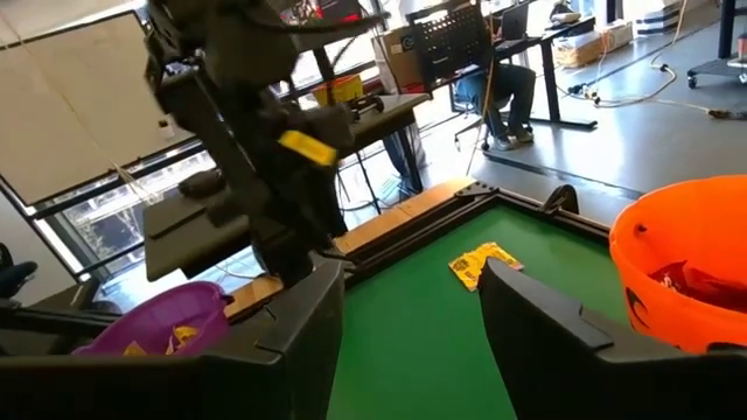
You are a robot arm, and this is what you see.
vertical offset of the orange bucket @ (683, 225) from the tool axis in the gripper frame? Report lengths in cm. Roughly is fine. 8 cm down.
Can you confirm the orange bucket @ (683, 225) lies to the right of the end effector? Yes.
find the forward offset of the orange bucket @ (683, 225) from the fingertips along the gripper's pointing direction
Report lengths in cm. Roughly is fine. 22 cm.
